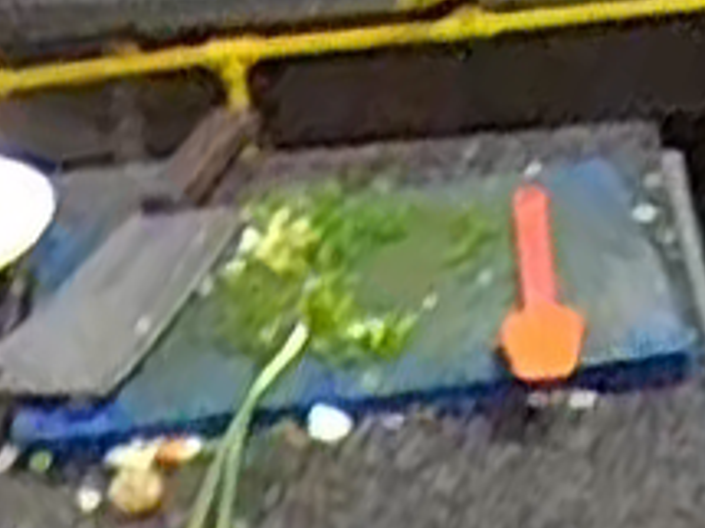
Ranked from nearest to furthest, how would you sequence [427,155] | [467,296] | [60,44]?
[467,296]
[427,155]
[60,44]

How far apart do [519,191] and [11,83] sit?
4.977 feet

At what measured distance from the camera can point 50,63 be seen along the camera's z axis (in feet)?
8.51

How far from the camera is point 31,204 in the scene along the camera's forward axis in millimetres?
1245

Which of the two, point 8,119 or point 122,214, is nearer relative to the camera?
point 122,214

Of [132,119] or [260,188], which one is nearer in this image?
[260,188]

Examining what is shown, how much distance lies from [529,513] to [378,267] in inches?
8.77

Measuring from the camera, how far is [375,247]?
1.17 meters

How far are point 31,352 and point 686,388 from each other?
14.16 inches

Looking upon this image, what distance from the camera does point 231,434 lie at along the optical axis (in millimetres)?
1041

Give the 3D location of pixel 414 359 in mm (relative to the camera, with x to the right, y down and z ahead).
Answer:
(32, 49, 1069)

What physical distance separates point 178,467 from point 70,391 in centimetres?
9.3

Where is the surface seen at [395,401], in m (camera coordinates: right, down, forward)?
(0.021, 0.069, 1.049)

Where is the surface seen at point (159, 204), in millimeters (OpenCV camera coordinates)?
(-116, -35, 1250)

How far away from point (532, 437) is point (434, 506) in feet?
0.22

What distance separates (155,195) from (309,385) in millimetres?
236

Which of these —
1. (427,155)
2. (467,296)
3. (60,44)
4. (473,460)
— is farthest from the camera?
(60,44)

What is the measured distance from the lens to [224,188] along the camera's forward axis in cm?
124.0

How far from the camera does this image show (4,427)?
107.1cm

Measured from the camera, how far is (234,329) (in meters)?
1.10

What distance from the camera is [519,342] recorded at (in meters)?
1.05

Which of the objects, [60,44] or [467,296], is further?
[60,44]

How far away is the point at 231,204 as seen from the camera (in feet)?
4.03
